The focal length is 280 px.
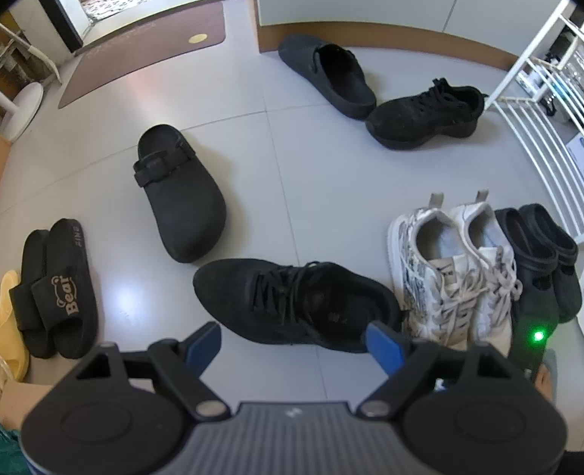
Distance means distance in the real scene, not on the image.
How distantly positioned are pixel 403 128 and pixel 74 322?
68.6cm

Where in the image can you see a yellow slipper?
(5, 315)

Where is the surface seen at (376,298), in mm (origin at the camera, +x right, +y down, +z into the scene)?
(109, 77, 345)

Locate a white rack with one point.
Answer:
[539, 110]

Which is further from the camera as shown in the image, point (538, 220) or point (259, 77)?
point (259, 77)

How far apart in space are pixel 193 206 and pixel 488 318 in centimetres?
46.1

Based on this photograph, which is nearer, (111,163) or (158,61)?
(111,163)

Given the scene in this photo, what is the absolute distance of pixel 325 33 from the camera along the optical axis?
0.570 meters

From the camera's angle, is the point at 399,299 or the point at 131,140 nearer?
the point at 399,299

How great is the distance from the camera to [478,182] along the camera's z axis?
19.10 inches

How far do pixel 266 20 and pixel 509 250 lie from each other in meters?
0.664

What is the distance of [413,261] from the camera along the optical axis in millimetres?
353

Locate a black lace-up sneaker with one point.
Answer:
[296, 299]

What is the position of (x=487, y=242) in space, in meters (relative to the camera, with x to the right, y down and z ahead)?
(0.314, 0.001, 0.375)

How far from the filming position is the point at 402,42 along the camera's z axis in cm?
60.0

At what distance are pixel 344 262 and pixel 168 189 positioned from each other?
29.7cm

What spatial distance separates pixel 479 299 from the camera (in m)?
0.336

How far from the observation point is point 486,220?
0.370 meters

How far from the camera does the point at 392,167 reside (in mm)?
493

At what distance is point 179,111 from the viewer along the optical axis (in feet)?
1.810
